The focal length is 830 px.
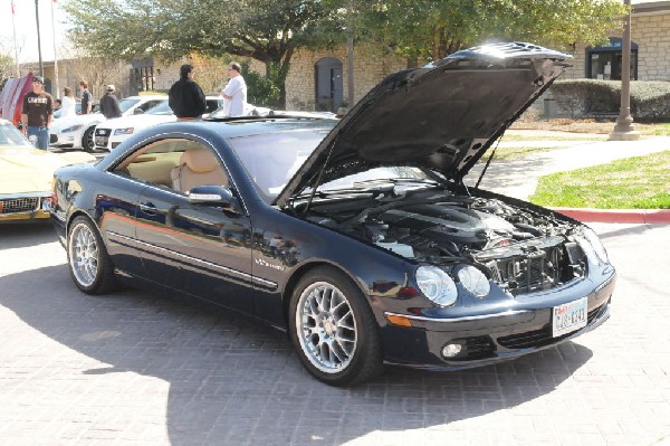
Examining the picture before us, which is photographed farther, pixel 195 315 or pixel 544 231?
pixel 195 315

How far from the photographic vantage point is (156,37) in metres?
31.7

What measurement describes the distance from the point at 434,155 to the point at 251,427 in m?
2.71

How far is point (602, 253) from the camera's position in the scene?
5344mm

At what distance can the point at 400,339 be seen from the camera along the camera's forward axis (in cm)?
442

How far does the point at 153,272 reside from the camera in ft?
20.0

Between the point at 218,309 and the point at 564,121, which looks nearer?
the point at 218,309

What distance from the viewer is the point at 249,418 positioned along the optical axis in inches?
170

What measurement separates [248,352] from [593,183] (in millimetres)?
8061

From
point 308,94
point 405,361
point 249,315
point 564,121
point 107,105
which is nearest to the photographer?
point 405,361

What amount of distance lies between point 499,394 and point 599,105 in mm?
21857

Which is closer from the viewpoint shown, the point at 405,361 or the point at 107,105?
the point at 405,361

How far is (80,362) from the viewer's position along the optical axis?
5277mm

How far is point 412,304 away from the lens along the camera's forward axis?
4.36 meters

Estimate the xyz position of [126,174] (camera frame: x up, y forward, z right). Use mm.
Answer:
(383, 6598, -1662)

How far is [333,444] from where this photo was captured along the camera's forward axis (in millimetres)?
3988

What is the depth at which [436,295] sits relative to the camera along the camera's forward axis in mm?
4359

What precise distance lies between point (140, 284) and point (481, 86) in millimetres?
2955

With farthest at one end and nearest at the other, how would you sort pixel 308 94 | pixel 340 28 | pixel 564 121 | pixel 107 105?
pixel 308 94
pixel 340 28
pixel 564 121
pixel 107 105

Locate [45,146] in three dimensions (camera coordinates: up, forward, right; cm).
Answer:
(133, 1449, -508)

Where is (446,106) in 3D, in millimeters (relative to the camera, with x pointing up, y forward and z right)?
(769, 5477, 736)

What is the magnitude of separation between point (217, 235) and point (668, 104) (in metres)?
20.7

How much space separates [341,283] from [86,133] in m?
17.8
